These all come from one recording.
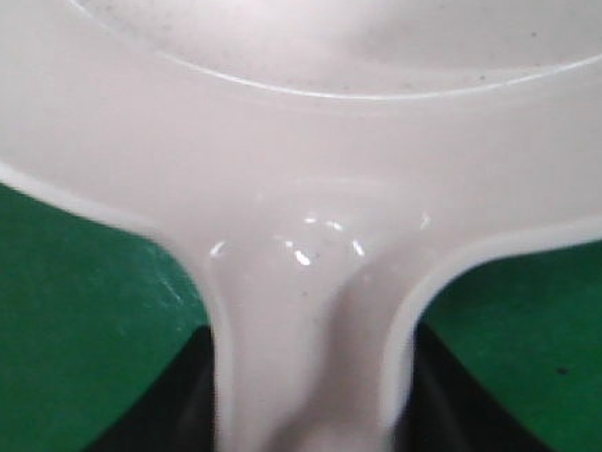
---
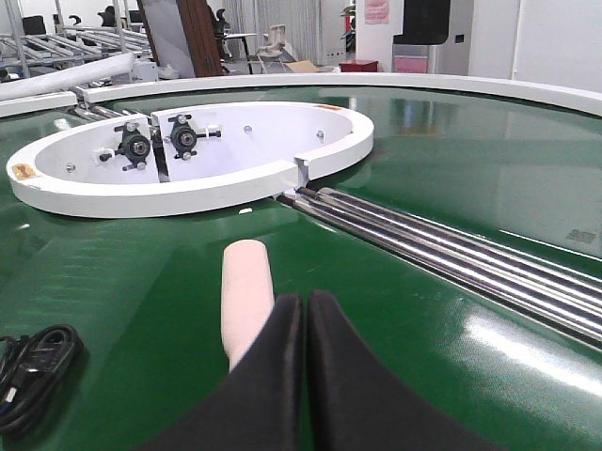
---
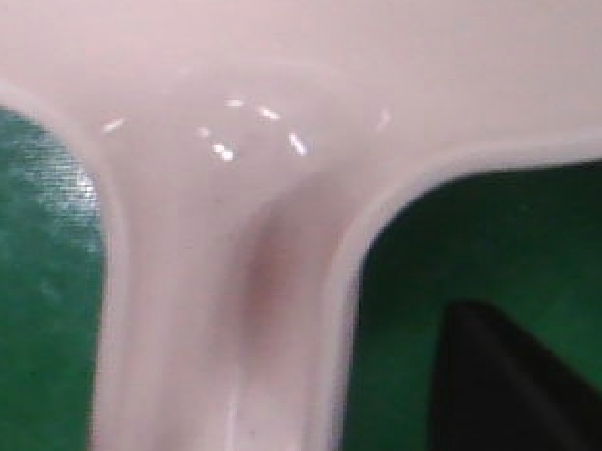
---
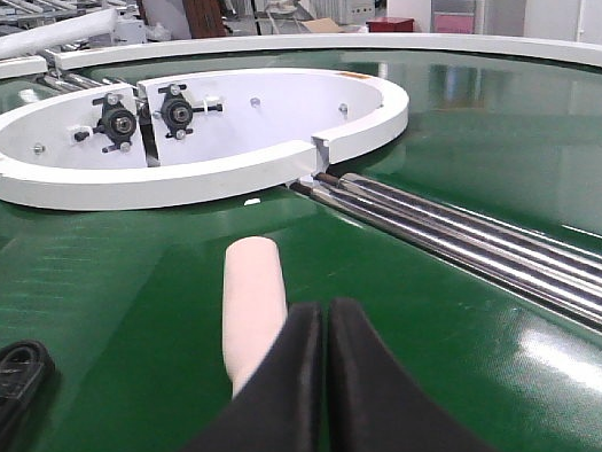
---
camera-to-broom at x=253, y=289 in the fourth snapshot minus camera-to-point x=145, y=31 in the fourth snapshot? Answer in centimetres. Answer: Just about -171.7 cm.
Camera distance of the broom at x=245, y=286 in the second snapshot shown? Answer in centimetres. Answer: Approximately 34.5 cm.
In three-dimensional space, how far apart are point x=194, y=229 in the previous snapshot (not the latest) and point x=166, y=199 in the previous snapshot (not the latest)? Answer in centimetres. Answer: Estimated: 0.5 cm.
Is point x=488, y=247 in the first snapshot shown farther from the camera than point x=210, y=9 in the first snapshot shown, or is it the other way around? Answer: I think point x=210, y=9 in the first snapshot shown.
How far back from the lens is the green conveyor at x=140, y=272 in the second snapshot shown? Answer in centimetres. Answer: The camera is 48.7 cm from the green conveyor at x=140, y=272 in the second snapshot shown.
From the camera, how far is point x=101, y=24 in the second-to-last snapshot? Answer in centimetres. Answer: Close to 12.4 cm.
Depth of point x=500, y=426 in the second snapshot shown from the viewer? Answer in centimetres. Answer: Approximately 29.1 cm.
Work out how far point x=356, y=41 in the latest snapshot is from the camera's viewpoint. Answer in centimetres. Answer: 159.5 cm or so.
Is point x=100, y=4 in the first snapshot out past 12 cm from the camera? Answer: Yes
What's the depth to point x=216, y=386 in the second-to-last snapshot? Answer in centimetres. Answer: Approximately 11.1 cm.
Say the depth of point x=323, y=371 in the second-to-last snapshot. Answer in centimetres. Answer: I'd estimate 11.0 cm.
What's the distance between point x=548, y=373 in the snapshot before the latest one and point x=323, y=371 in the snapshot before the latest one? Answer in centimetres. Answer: 2.4 cm or so.
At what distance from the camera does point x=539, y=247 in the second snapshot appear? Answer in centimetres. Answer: I'd say 49.3 cm.
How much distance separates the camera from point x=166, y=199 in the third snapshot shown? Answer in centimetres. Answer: That's 10.8 cm.
